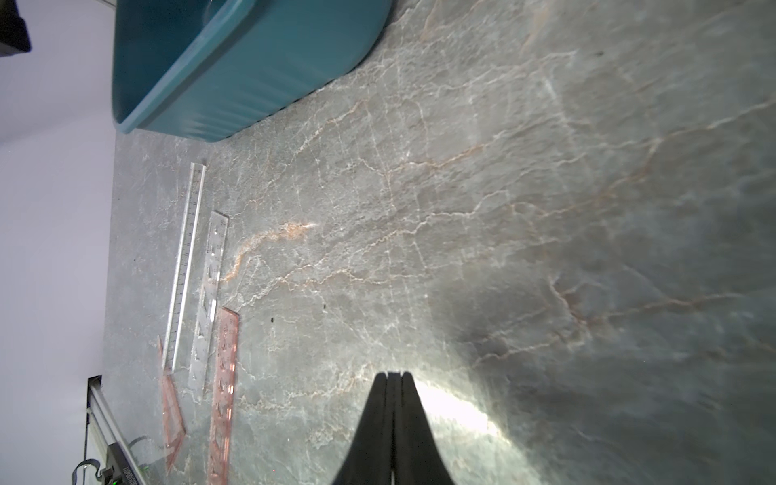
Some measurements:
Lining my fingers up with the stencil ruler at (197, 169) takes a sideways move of 0.193 meters to the left.
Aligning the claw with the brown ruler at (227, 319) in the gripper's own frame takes 0.134 meters to the left and 0.068 meters down.
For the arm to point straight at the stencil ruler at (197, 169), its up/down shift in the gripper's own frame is 0.023 meters up.
